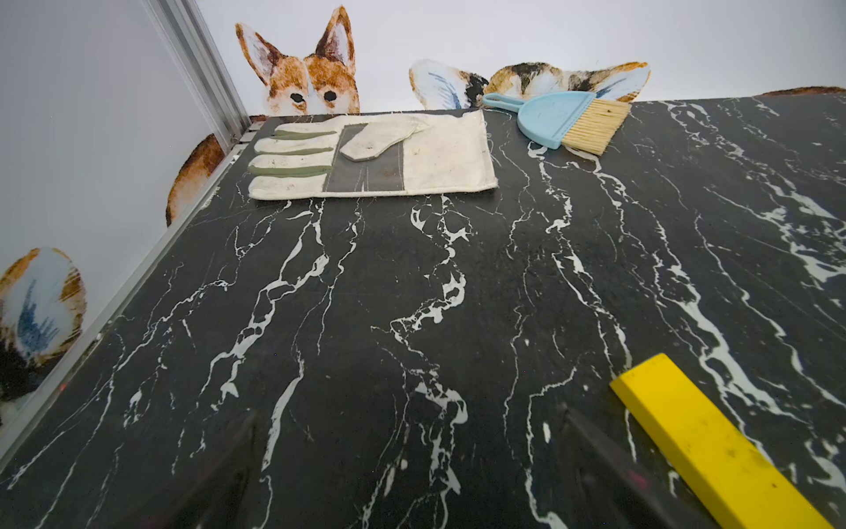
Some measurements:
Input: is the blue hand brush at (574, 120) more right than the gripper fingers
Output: yes
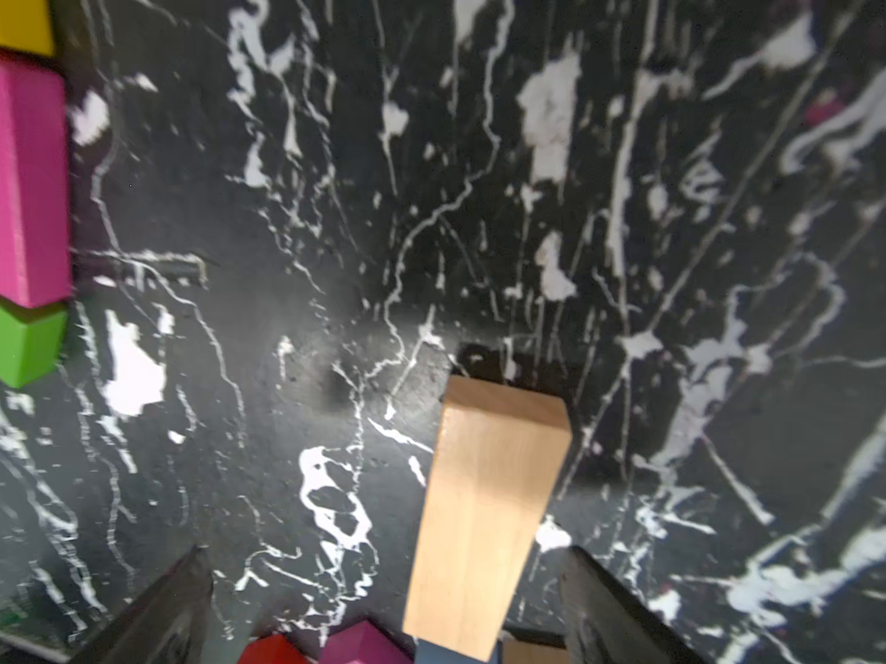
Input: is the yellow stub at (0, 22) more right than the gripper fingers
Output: no
